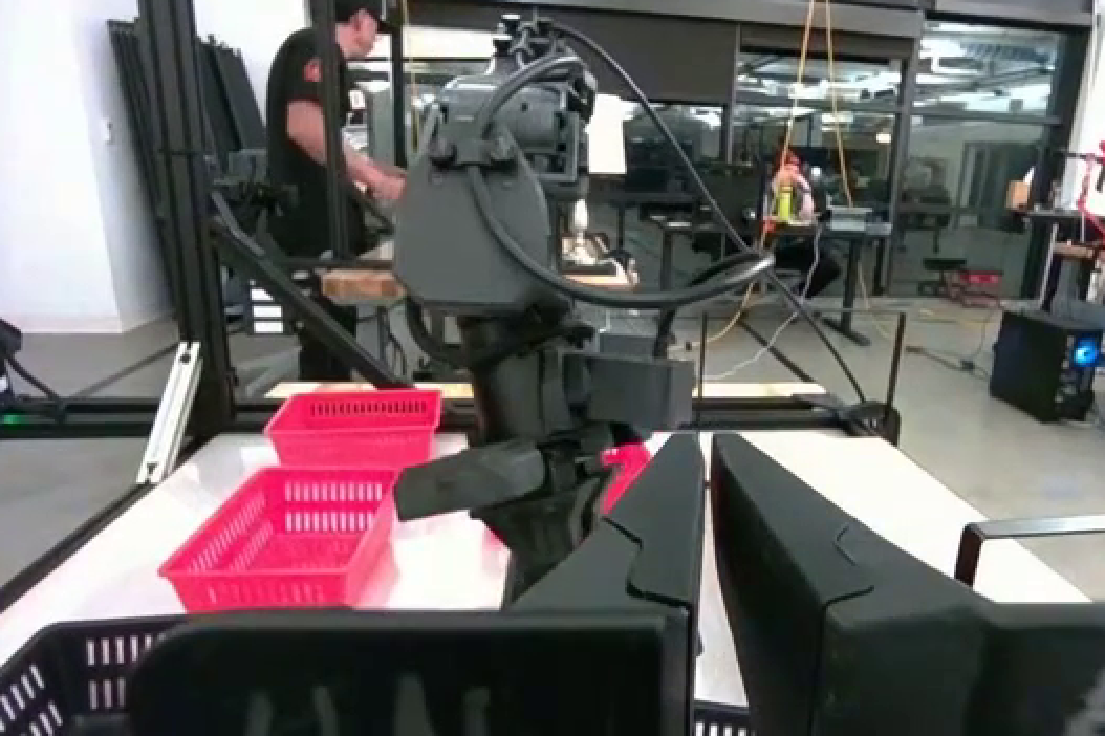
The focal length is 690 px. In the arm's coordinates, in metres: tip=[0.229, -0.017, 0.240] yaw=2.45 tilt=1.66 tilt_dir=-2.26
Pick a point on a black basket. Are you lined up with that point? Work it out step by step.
Black basket: pixel (59, 686)
Going straight down, the gripper lands: below the image
Offset right in the image ≈ -0.305 m
Offset up in the image ≈ 0.193 m
Image right, in the arm's axes = (cos(yaw), sin(yaw)) = (cos(2.45), sin(2.45)) = (-0.770, 0.638)
Image up, in the arm's axes = (-sin(yaw), cos(yaw)) = (-0.638, -0.770)
Move = offset right × image right + offset up × image up = -0.305 × (-0.770, 0.638) + 0.193 × (-0.638, -0.770) = (0.112, -0.343) m
New position = tip + move = (0.229, -0.017) + (0.112, -0.343) = (0.341, -0.360) m
Distance to move = √(0.112² + (-0.343)²) = 0.361 m
Lined up (within 0.02 m)? 0.361 ≥ 0.02, so no
